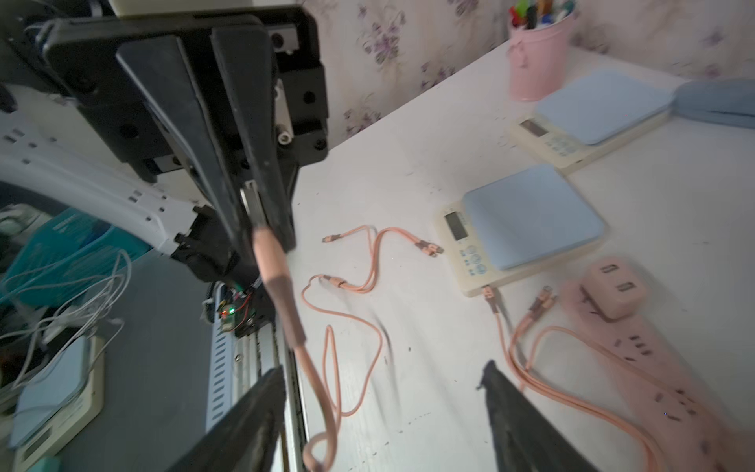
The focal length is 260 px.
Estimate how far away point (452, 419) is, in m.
0.28
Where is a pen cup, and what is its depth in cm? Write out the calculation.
Pixel: (538, 48)
Edges: (507, 53), (566, 58)
Size in pixels = √((566 − 507)² + (58 − 53)²) = 59 px
True size ≈ 9.7 cm
Depth = focal length × true size ÷ size in pixels = 260 × 9.7 ÷ 59 = 42.7 cm
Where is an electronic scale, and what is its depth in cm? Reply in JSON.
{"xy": [606, 109], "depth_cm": 38.4}
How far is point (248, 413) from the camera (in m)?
0.07
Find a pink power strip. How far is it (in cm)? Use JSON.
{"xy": [685, 431], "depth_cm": 20.0}
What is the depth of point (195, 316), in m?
0.49
